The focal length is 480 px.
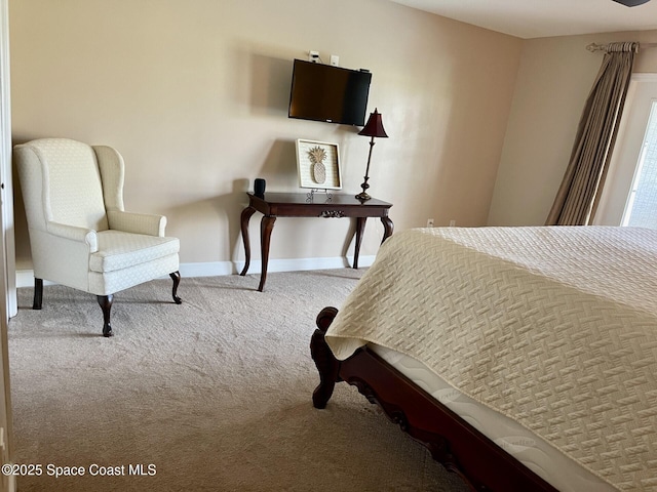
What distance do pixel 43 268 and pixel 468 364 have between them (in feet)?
8.29

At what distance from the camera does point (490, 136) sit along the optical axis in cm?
496

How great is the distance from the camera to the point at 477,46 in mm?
4594

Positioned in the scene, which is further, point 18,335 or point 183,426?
point 18,335

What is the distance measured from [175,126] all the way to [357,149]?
1.58 metres

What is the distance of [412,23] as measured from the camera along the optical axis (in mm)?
4215

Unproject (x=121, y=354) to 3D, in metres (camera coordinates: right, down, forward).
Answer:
(-1.10, 0.58, 2.58)

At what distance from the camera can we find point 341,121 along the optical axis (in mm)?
3996

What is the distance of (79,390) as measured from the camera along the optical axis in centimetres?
222

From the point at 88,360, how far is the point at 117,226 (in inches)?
42.5

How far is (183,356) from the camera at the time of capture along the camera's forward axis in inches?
104

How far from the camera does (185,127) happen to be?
140 inches

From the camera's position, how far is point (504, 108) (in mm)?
4941

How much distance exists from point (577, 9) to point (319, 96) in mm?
2031

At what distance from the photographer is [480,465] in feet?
5.09

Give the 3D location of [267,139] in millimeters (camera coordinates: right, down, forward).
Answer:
(-488, -849, 3867)

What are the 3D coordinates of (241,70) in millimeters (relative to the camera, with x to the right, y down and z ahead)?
(-652, -1323, 3637)

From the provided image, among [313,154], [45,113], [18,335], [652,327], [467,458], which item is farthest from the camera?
[313,154]

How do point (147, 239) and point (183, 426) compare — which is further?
point (147, 239)

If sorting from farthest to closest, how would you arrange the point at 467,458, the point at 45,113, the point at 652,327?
the point at 45,113, the point at 467,458, the point at 652,327

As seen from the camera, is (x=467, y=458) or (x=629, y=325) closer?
(x=629, y=325)

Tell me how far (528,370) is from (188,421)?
1.42 m

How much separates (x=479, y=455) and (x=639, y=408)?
20.7 inches
